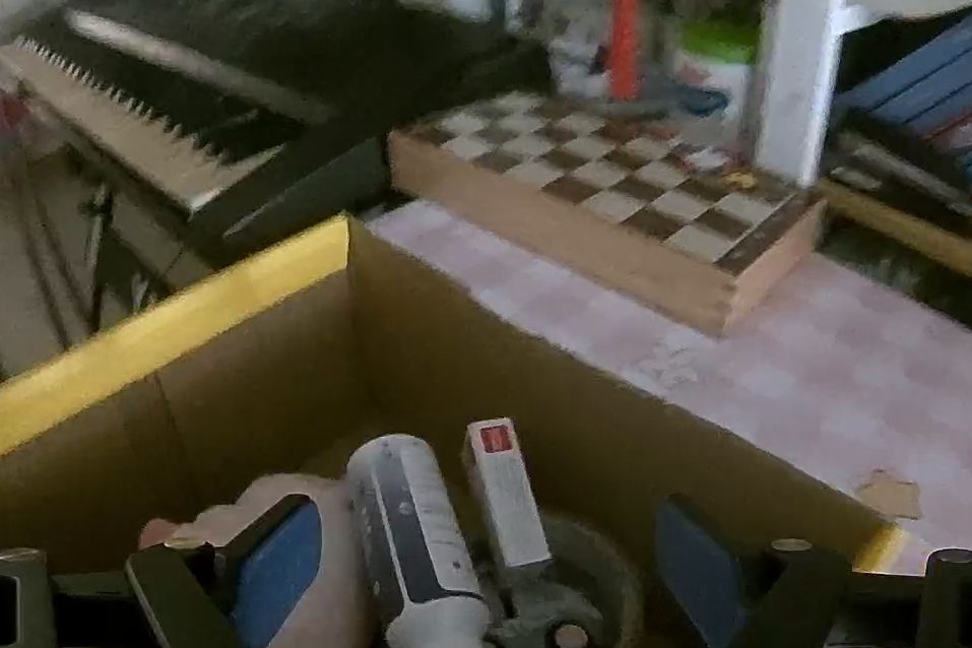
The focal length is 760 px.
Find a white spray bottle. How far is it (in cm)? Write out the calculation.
Pixel: (411, 546)
Edge pixels: (373, 599), (472, 563)
Apparent span = sqrt((472 - 373)^2 + (599 - 563)^2) = 105 px
Real span ≈ 3.2 cm
Depth = focal length * real span / apparent span = 760 * 3.2 / 105 = 23.2 cm
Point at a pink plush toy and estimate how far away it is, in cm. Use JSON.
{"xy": [320, 628], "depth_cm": 21.5}
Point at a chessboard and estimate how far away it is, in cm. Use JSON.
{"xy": [614, 191], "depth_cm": 46.5}
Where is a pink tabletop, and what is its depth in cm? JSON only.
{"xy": [919, 404], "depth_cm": 37.5}
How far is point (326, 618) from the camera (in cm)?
21.8
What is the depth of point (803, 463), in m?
0.346
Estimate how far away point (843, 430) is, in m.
0.363
